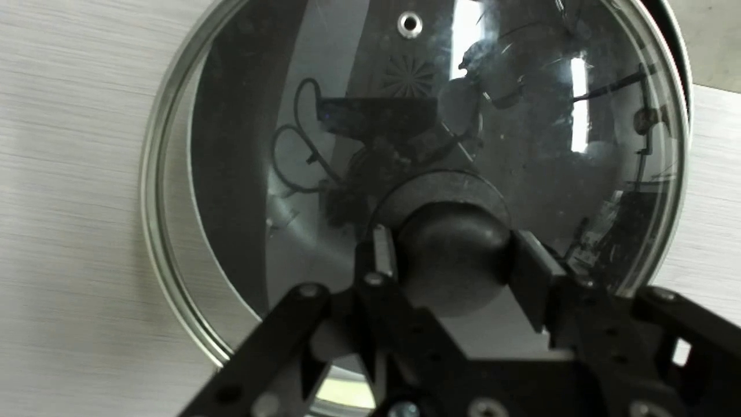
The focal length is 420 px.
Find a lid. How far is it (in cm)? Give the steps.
Pixel: (333, 99)
Edges: (142, 195), (684, 103)
Size in the image = sqrt((684 - 142)^2 + (195 - 103)^2) = 550 px
Physical size: about 25.0 cm
Distance = focal length * physical size / size in the image = 420 * 25.0 / 550 = 19.1 cm
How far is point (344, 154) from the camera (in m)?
0.192
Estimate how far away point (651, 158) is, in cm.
20.5
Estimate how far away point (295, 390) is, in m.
0.096
